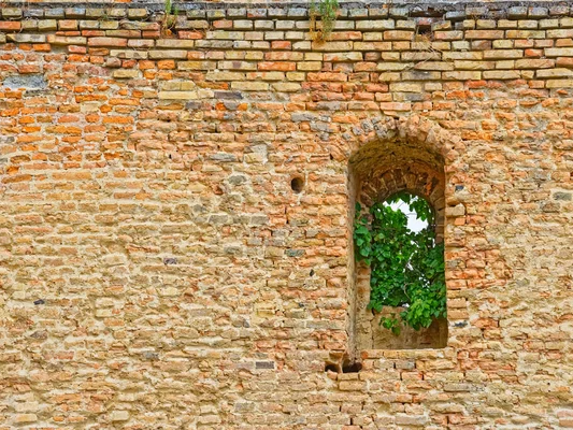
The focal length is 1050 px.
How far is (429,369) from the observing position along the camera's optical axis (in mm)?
7225

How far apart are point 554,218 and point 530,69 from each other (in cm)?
113

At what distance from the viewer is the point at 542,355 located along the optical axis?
718cm

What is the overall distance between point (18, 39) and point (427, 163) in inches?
126

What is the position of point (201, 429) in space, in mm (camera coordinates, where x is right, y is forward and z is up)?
(-582, 7197, -1471)

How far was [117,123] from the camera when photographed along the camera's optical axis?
769cm

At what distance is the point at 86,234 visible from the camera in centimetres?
753

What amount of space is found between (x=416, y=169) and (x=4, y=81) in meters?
3.15

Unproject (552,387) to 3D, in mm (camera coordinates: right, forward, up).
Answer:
(1808, 7123, -1175)

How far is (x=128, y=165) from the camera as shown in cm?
763

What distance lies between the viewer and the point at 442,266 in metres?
7.76

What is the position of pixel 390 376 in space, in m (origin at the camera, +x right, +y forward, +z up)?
(0.72, 7.24, -1.12)

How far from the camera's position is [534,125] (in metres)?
7.57

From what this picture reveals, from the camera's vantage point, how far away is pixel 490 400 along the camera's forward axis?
7135 mm

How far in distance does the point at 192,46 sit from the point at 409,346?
2.74 m

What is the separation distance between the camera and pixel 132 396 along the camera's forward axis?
23.8 ft

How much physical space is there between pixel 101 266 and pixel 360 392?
2034 mm

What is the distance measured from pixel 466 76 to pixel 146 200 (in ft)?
8.19
